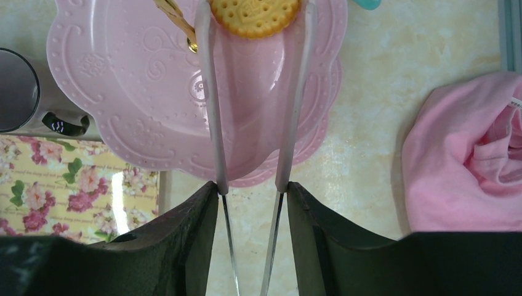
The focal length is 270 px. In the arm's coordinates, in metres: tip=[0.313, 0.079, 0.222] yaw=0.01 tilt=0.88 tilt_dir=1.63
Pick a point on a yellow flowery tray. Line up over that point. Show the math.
Yellow flowery tray: pixel (77, 195)
Going straight down, the gripper lands at: (265, 168)
Offset right in the picture ~ -0.261 m
Offset up in the picture ~ -0.041 m
Picture right, in the arm's axes = (cos(yaw), sin(yaw)) = (cos(0.01), sin(0.01)) = (1.000, 0.010)
Picture up, in the arm's axes = (-sin(yaw), cos(yaw)) = (-0.010, 1.000)
Move = offset right * picture right + offset up * picture up = -0.261 * (1.000, 0.010) + (-0.041) * (-0.010, 1.000) = (-0.261, -0.044) m
Target = tip + move = (0.313, 0.079) + (-0.261, -0.044) = (0.052, 0.035) m
Length of the move = sqrt((-0.261)**2 + (-0.044)**2) = 0.265 m
Lined up to begin with (within 0.02 m)? 0.265 >= 0.02, so no
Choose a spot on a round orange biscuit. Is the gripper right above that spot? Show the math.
Round orange biscuit: pixel (254, 18)
Going straight down, the gripper lands at: (265, 168)
Offset right in the picture ~ 0.001 m
Offset up in the picture ~ 0.086 m
Picture right, in the arm's axes = (cos(yaw), sin(yaw)) = (cos(0.01), sin(0.01)) = (1.000, 0.010)
Picture up, in the arm's axes = (-sin(yaw), cos(yaw)) = (-0.010, 1.000)
Move = offset right * picture right + offset up * picture up = 0.001 * (1.000, 0.010) + 0.086 * (-0.010, 1.000) = (0.000, 0.086) m
Target = tip + move = (0.313, 0.079) + (0.000, 0.086) = (0.313, 0.165) m
Length of the move = sqrt(0.000**2 + 0.086**2) = 0.086 m
Lined up (within 0.02 m)? 0.086 >= 0.02, so no
